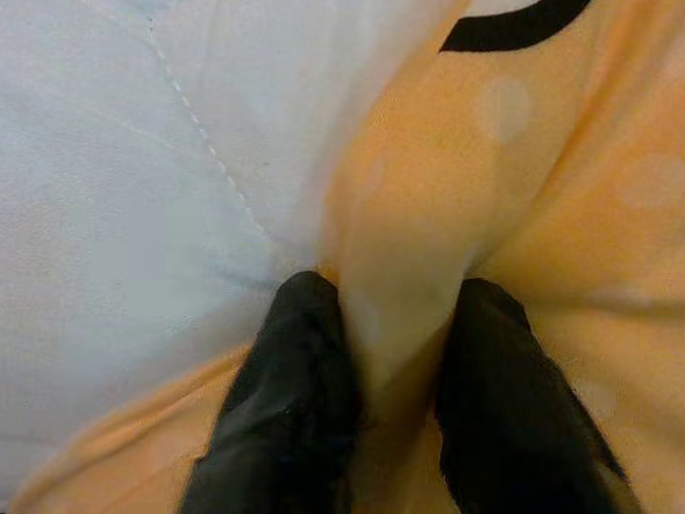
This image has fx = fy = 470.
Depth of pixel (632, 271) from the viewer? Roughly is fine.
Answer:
roughly 3in
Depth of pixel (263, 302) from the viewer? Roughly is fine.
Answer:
roughly 4in
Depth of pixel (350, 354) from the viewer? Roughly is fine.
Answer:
roughly 3in
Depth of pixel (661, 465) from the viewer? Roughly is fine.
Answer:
roughly 3in
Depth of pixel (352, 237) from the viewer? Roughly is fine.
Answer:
roughly 3in
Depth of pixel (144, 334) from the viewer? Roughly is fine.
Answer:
roughly 4in
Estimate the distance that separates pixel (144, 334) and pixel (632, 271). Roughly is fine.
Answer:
roughly 4in
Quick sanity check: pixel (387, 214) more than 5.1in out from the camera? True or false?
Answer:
false
